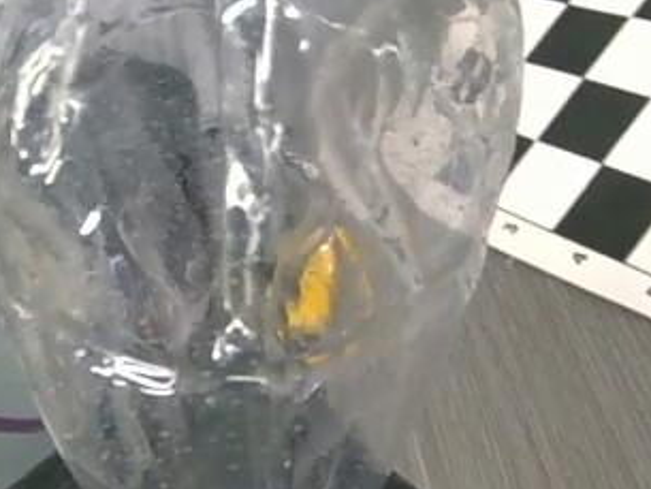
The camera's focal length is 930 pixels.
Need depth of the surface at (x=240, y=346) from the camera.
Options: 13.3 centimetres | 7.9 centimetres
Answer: 7.9 centimetres
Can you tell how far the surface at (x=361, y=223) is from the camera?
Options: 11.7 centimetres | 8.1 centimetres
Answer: 8.1 centimetres
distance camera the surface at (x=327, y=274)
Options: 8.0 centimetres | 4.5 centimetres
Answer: 8.0 centimetres
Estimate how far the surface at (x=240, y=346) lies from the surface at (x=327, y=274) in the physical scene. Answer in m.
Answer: 0.010 metres
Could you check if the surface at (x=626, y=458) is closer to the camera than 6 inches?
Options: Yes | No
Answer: No
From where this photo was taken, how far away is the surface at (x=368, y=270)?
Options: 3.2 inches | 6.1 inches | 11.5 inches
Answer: 3.2 inches
